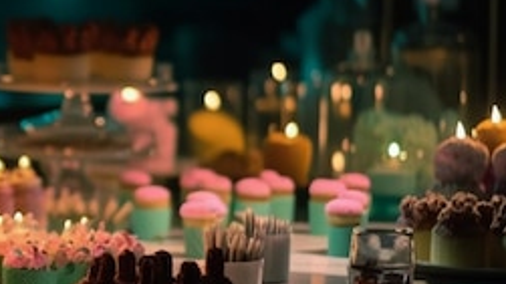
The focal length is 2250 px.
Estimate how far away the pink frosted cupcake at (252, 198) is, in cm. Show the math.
Opposite edges: (255, 176), (256, 214)
Physical size ≈ 9.5 cm
Size in pixels = √((256 - 255)² + (214 - 176)²) = 38 px
Depth = focal length × physical size / size in pixels = 2250 × 9.5 / 38 = 562.5 cm
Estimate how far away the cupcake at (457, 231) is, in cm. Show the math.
Opposite edges: (461, 193), (461, 268)
Physical size ≈ 16.8 cm
Size in pixels = 268 - 193 = 75 px
Depth = focal length × physical size / size in pixels = 2250 × 16.8 / 75 = 504.0 cm
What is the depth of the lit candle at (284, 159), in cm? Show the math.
Opposite edges: (295, 122), (296, 185)
Physical size ≈ 17.9 cm
Size in pixels = √((296 - 295)² + (185 - 122)²) = 63 px
Depth = focal length × physical size / size in pixels = 2250 × 17.9 / 63 = 639.3 cm
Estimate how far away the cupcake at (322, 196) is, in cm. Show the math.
Opposite edges: (337, 178), (313, 234)
Physical size ≈ 15.5 cm
Size in pixels = √((337 - 313)² + (234 - 178)²) = 61 px
Depth = focal length × physical size / size in pixels = 2250 × 15.5 / 61 = 571.7 cm
